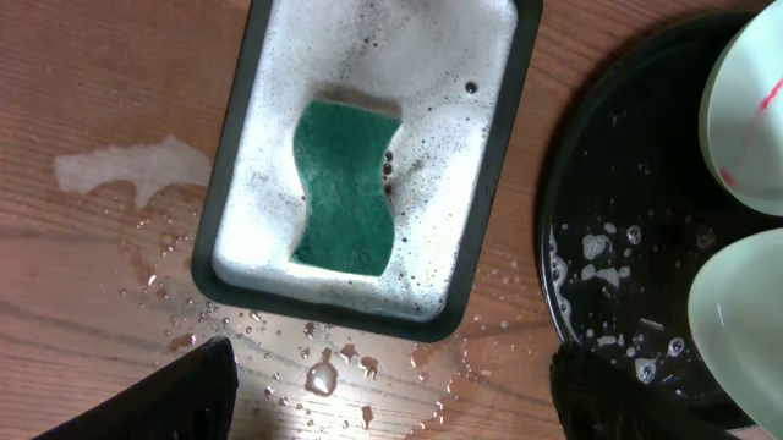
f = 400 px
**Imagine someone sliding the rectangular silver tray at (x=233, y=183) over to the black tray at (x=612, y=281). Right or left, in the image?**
Right.

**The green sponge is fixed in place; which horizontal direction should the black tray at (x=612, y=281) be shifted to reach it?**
Left.

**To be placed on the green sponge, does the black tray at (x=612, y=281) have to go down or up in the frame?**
Up.

